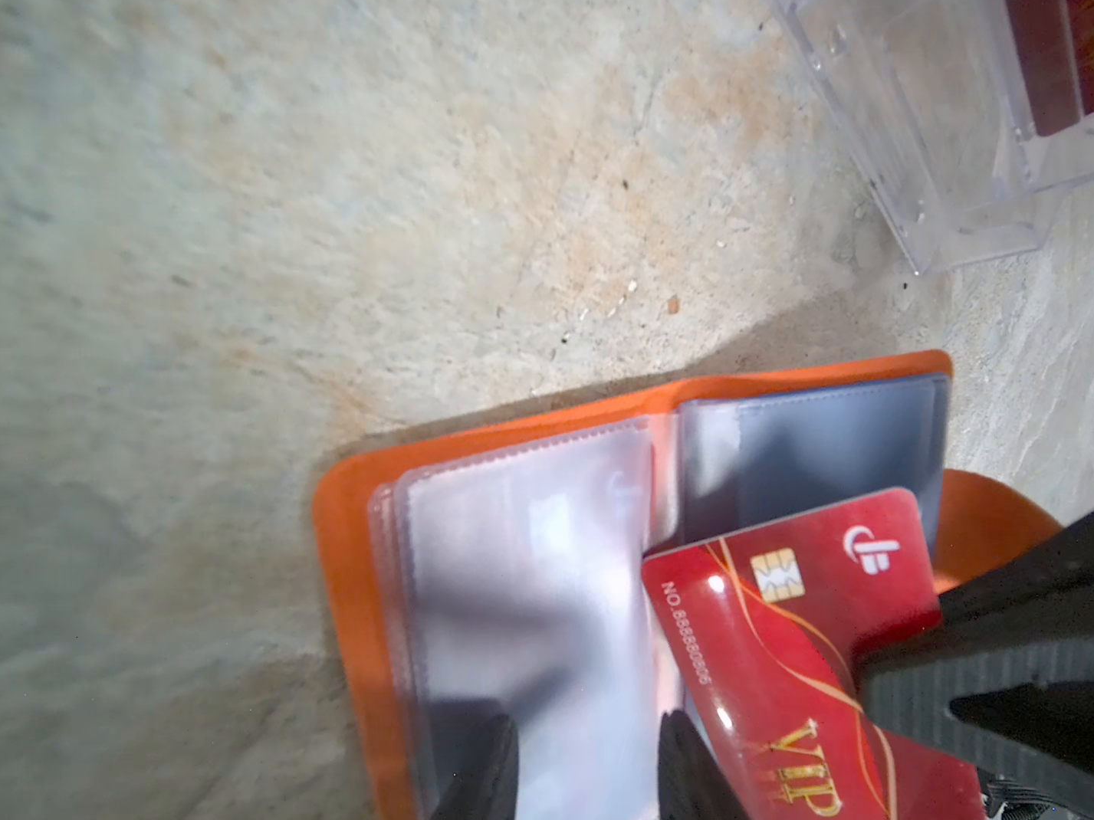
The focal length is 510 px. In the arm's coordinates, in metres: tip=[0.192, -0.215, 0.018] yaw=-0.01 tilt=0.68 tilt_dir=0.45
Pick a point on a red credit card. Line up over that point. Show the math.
Red credit card: at (767, 632)
Spot straight below the gripper: (556, 718)
Offset right in the image: about 0.041 m
Offset up in the image: about 0.011 m
Image right, in the arm's axes = (cos(yaw), sin(yaw)) = (cos(-0.01), sin(-0.01)) = (1.000, -0.010)
Image up, in the arm's axes = (-sin(yaw), cos(yaw)) = (0.010, 1.000)
Move = offset right * image right + offset up * image up = 0.041 * (1.000, -0.010) + 0.011 * (0.010, 1.000) = (0.041, 0.011) m
Goal = tip + move = (0.192, -0.215) + (0.041, 0.011) = (0.233, -0.204) m
Distance to move = sqrt(0.041^2 + 0.011^2) = 0.042 m
Lined up before the move (within 0.02 m)? 0.042 >= 0.02, so no
